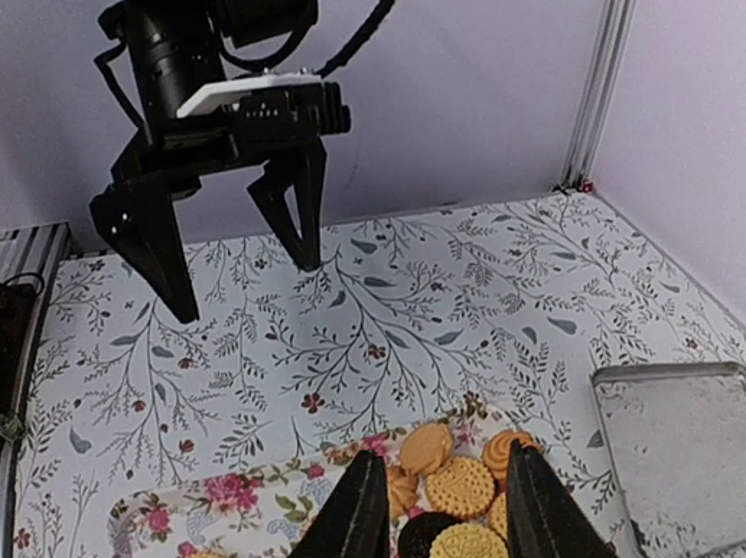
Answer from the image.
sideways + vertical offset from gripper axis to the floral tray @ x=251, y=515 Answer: 12.4 centimetres to the left; 20.2 centimetres down
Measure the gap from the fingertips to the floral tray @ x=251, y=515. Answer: Approximately 25.5 centimetres
